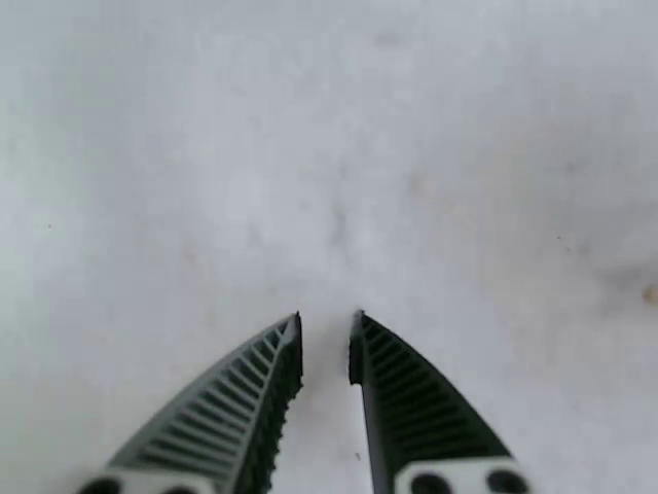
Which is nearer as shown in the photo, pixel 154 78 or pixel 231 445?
pixel 231 445

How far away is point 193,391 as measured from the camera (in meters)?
0.092

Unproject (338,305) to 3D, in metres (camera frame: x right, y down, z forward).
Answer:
(0.003, 0.017, 0.133)

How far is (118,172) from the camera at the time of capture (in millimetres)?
144

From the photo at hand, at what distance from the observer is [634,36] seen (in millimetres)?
119

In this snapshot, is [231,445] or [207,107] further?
[207,107]

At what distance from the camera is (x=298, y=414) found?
13.5cm

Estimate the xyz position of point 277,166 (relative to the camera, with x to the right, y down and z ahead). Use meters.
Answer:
(-0.015, -0.024, 0.137)

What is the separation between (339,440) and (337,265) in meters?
0.050

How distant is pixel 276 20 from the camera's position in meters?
0.137

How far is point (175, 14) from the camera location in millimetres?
141

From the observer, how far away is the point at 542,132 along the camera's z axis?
123 mm

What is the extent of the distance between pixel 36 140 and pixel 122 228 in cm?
4.1

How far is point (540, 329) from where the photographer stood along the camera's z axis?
0.123 meters

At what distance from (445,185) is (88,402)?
0.129 metres

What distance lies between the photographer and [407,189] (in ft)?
0.426

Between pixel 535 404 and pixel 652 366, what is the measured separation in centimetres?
3.0

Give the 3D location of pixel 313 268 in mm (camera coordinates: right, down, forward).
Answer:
(-5, 6, 135)

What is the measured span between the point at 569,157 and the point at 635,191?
1.8 centimetres

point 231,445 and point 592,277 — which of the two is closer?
point 231,445
